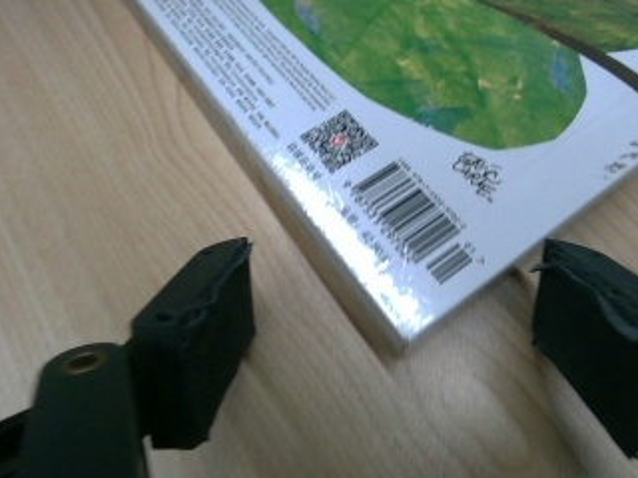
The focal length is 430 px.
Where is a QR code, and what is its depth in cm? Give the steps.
Position in the image: (337, 140)
Opposite edges: (318, 153), (362, 127)
Span in the image = √((362 − 318)² + (153 − 127)²) = 51 px
True span ≈ 1.4 cm
Distance from the camera = focal length × true span / span in the image = 430 × 1.4 / 51 = 11.8 cm
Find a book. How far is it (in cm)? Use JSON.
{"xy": [435, 122], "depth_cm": 11.4}
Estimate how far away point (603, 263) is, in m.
0.078
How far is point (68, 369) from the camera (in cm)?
6.0
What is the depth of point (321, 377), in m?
0.100
